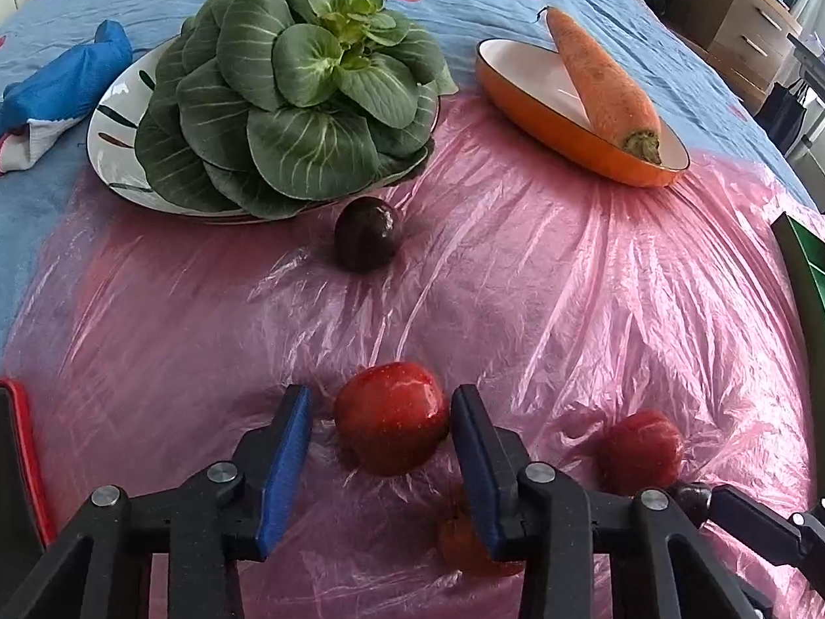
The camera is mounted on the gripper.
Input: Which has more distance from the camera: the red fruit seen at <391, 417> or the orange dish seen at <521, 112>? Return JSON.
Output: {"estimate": "orange dish"}
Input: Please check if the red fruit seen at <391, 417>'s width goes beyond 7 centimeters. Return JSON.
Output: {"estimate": false}
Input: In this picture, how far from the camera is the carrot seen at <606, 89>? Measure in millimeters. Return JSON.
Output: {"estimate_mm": 216}
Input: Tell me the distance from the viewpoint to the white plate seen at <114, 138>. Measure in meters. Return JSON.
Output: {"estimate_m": 0.17}
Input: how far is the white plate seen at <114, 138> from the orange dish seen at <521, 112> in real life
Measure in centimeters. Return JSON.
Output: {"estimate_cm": 22}
